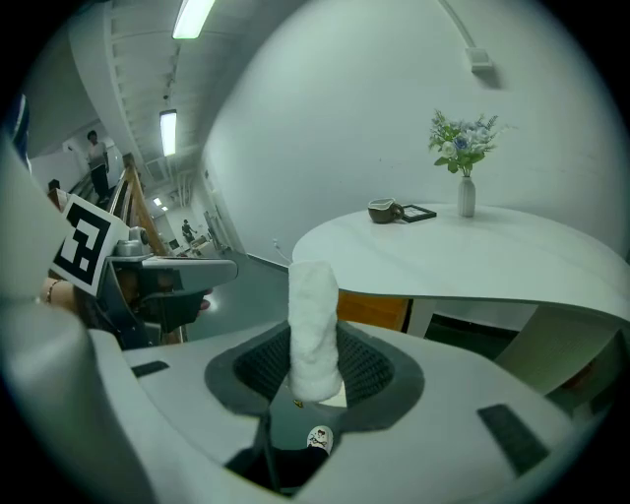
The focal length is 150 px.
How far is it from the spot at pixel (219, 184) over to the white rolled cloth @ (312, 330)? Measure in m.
2.8
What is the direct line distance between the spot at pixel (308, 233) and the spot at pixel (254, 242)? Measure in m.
1.8
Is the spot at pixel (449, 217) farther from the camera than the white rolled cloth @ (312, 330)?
Yes
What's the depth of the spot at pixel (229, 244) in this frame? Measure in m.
3.2
